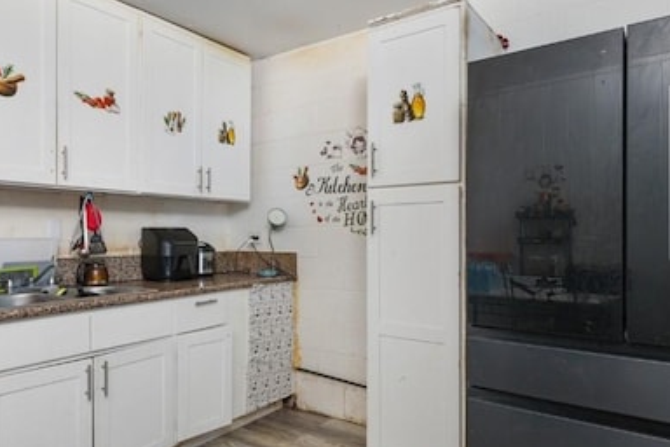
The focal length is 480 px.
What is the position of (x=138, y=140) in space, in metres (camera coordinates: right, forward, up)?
(-1.07, 2.52, 0.45)

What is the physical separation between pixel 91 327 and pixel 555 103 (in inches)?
76.2

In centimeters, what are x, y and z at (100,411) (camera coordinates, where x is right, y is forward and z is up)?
(-101, 197, -81)

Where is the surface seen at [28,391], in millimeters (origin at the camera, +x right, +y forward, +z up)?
(-1175, 1726, -644)

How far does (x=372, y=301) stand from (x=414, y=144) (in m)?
0.75

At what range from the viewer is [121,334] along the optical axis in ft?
6.78

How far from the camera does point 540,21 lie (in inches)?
96.6

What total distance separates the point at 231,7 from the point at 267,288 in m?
1.62

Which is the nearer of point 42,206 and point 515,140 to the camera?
point 515,140

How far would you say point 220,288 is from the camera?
2.56 meters

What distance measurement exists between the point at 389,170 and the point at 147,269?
154cm

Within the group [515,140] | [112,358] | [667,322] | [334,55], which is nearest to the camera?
[667,322]

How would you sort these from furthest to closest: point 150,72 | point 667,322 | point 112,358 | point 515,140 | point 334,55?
point 334,55, point 150,72, point 112,358, point 515,140, point 667,322

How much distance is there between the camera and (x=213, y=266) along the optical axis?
316cm

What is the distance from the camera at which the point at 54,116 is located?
2133 millimetres

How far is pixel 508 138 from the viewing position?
1668 mm

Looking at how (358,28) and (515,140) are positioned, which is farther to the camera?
(358,28)

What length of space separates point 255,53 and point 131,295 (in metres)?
1.93

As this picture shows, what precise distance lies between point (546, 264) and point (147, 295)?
1.66 metres

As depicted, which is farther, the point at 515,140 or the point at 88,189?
the point at 88,189

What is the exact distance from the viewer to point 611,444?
4.67 ft

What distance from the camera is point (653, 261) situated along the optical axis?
4.64 feet

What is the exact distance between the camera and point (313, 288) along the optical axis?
3.11 meters
